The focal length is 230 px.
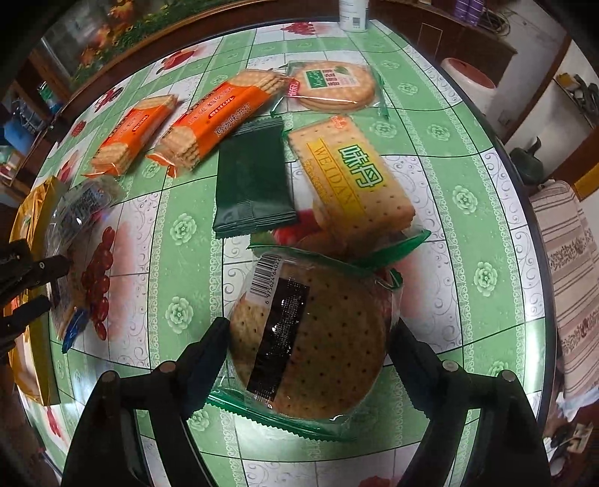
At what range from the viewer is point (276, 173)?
135 mm

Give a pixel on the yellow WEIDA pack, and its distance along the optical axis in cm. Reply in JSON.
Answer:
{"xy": [352, 180], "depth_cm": 11.6}

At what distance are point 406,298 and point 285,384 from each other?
0.250 ft

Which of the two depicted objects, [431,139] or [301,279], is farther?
[431,139]

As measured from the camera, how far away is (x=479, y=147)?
129 mm

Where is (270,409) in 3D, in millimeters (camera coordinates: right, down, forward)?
(-16, 68, 87)

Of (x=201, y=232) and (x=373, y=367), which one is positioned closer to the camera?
(x=373, y=367)

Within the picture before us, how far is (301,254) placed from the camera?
0.328ft

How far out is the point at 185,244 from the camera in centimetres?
13.3

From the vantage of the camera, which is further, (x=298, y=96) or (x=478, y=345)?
(x=298, y=96)

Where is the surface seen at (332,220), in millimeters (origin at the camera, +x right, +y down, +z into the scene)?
(13, -18, 112)

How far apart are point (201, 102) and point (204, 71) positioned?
0.417 feet

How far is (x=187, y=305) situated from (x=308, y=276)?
8.0 centimetres

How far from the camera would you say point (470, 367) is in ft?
0.328

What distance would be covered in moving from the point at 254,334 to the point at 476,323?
12.6 centimetres

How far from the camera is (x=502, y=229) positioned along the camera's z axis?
0.385 feet

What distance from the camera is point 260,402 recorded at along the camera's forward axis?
0.087m

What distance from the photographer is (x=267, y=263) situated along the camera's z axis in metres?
0.095
